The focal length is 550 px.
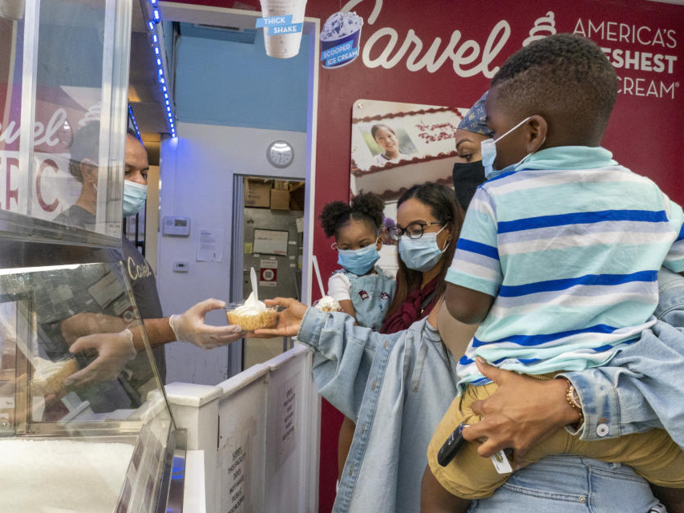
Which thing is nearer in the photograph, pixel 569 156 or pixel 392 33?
pixel 569 156

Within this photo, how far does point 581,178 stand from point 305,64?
20.4 feet

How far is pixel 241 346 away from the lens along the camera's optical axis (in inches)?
260

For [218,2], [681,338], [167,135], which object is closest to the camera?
[681,338]

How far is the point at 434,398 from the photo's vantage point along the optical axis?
149 cm

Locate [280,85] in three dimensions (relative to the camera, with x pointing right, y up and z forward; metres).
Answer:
(-0.74, 2.04, 6.59)

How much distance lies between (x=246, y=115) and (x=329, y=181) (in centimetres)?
323

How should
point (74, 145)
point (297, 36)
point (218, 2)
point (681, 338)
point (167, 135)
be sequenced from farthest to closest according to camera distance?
point (167, 135) > point (218, 2) > point (297, 36) > point (74, 145) > point (681, 338)

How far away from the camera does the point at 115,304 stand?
116cm

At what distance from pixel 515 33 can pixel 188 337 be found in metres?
3.03

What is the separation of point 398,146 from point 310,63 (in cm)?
79

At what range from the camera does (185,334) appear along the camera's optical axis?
6.58 feet

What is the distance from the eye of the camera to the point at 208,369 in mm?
6237

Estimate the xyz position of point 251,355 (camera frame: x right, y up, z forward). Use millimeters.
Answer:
(-1131, -1236, 6890)

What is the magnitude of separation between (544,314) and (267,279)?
6339mm

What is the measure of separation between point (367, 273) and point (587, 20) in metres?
2.43

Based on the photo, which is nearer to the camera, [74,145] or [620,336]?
[620,336]

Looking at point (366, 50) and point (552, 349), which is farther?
point (366, 50)

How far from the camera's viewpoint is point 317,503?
3183 mm

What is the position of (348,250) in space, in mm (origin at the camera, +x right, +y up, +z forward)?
(33, 31, 2861)

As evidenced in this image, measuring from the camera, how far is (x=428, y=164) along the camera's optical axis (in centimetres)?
364

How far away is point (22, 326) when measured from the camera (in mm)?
742

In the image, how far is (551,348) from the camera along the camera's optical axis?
3.07 feet
